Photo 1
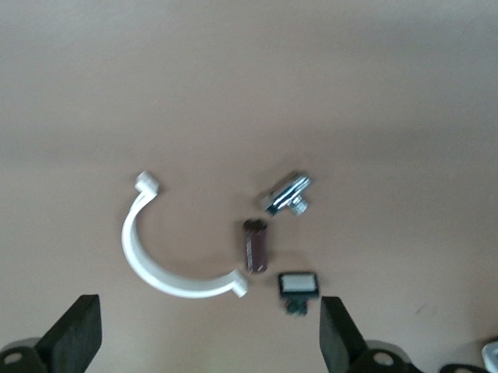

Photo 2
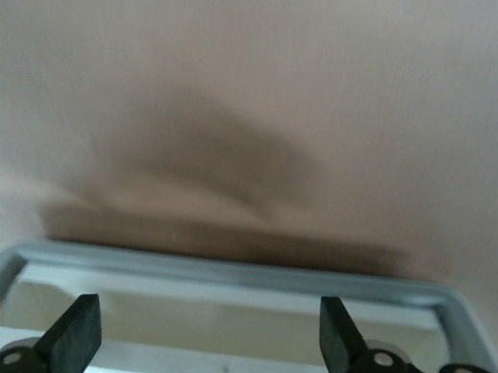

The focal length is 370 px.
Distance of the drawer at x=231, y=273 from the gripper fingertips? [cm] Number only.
5.6
